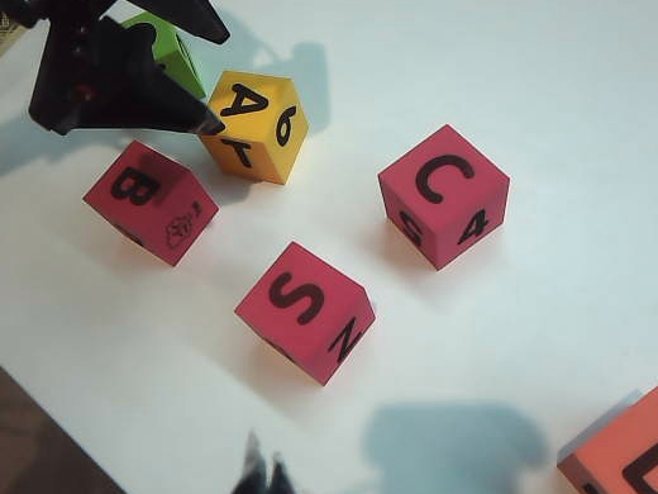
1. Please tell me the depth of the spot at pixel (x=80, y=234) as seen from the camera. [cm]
41.2 cm
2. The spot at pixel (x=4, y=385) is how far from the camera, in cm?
122.9 cm
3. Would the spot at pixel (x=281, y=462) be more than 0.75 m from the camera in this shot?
No
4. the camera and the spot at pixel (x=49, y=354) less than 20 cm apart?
No
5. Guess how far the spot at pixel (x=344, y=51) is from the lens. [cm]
43.7 cm
